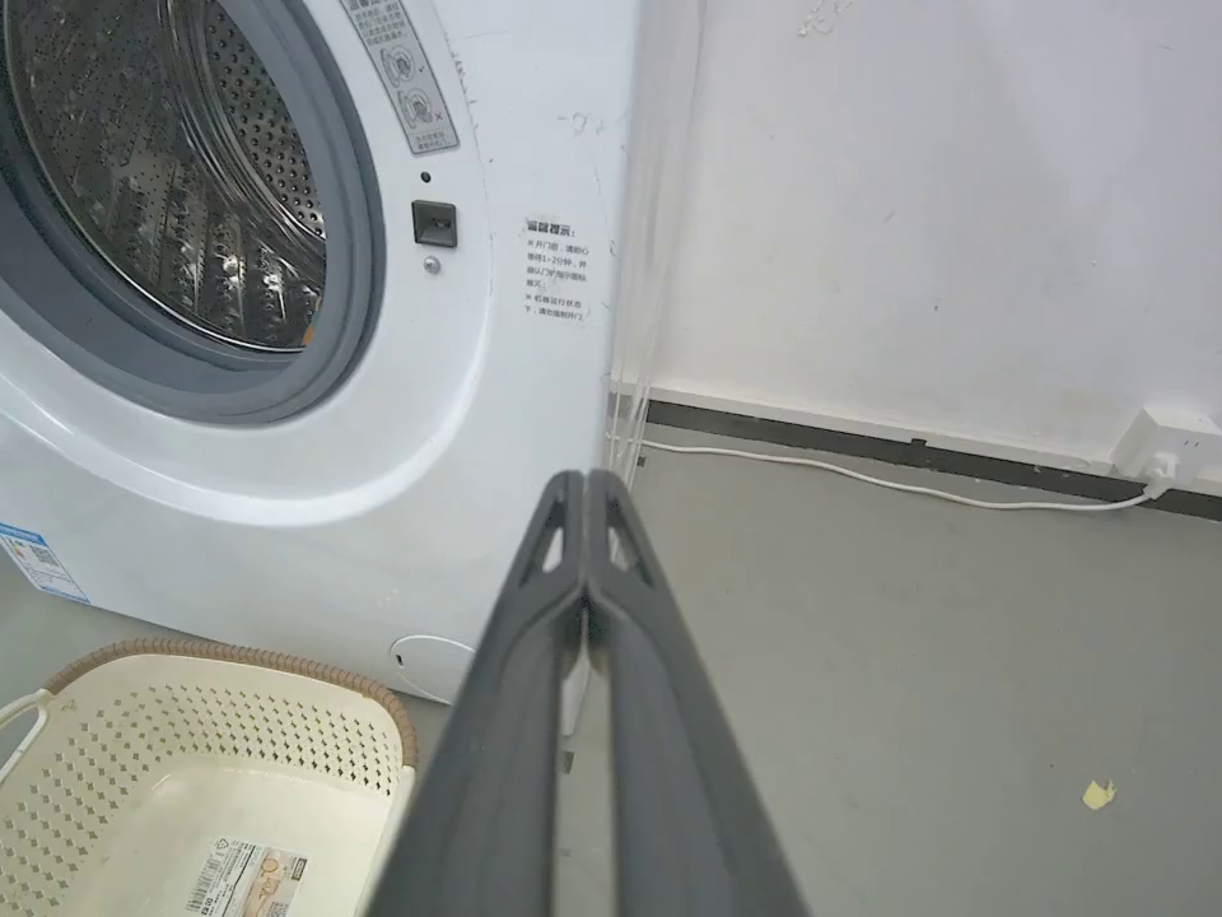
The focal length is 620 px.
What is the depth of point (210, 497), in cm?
49.3
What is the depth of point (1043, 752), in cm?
59.8
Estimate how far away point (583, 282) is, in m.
0.294
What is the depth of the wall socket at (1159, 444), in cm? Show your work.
Physical span: about 11.9 cm
Edge pixels: (1121, 438), (1219, 454)
Span in the image = sqrt((1219 - 1121)^2 + (454 - 438)^2) = 99 px
Depth = focal length * physical span / span in the image = 620 * 11.9 / 99 = 74.5 cm
